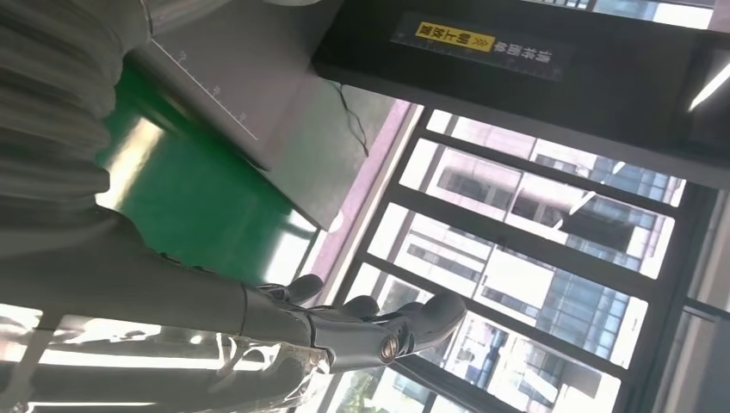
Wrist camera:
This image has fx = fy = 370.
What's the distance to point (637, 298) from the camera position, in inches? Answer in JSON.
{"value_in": 96.2}
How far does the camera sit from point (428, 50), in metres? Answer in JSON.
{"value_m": 0.411}
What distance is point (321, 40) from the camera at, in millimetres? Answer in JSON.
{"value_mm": 451}
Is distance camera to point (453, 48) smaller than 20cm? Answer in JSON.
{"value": false}
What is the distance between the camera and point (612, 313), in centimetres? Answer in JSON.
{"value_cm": 246.0}
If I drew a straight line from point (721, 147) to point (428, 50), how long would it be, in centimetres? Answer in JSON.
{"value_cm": 28.3}
